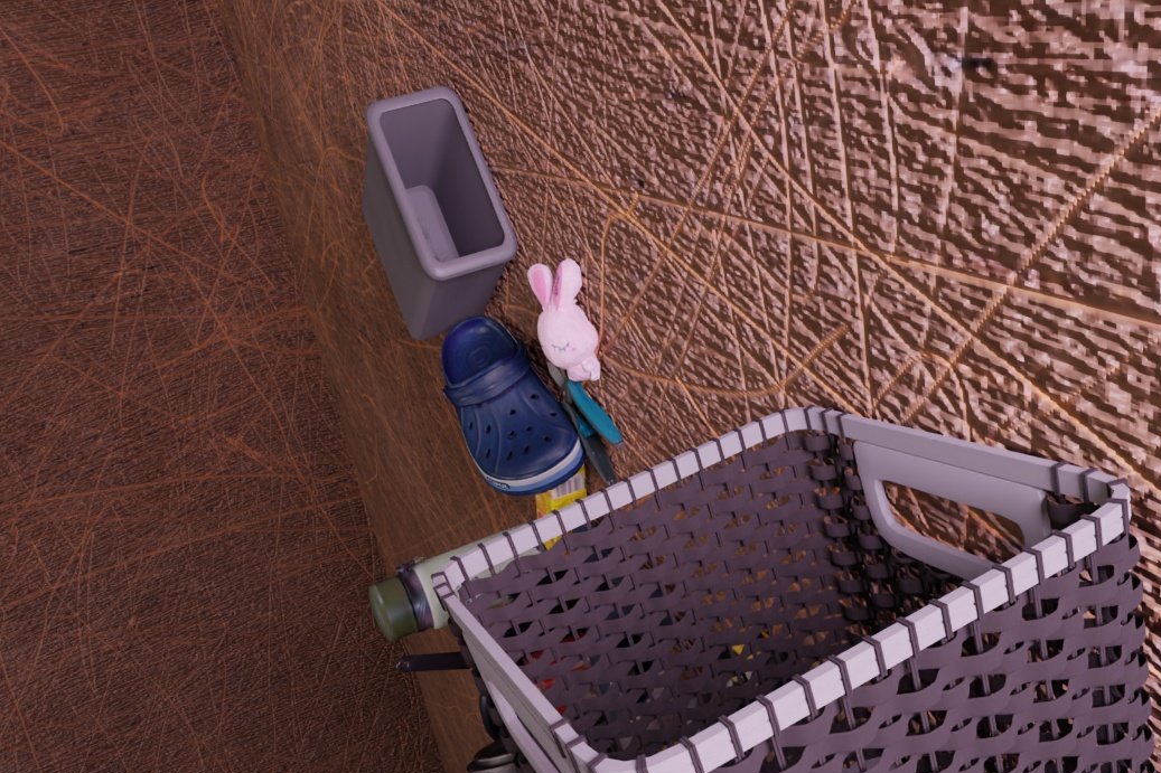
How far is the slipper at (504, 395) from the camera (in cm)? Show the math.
Edges: (459, 323), (548, 489)
True span parallel to the image plane: about 19.1 cm
Apparent span = sqrt((548 - 459)^2 + (489 - 323)^2) = 188 px
Focal length: about 1030 px
Distance from the camera = focal length * true span / apparent span = 1030 * 19.1 / 188 = 104.6 cm
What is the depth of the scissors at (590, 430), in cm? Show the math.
Edges: (551, 363), (606, 484)
True span parallel to the image plane: about 12.3 cm
Apparent span = sqrt((606 - 551)^2 + (484 - 363)^2) = 133 px
Distance from the camera = focal length * true span / apparent span = 1030 * 12.3 / 133 = 95.3 cm
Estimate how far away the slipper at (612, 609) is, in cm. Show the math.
Edges: (632, 509), (609, 727)
True span parallel to the image plane: about 20.3 cm
Apparent span = sqrt((632 - 609)^2 + (727 - 509)^2) = 219 px
Distance from the camera = focal length * true span / apparent span = 1030 * 20.3 / 219 = 95.5 cm
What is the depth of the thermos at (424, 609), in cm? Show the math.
Edges: (384, 636), (503, 533)
True span parallel to the image plane: about 17.5 cm
Apparent span = sqrt((503 - 384)^2 + (636 - 533)^2) = 157 px
Distance from the camera = focal length * true span / apparent span = 1030 * 17.5 / 157 = 114.8 cm
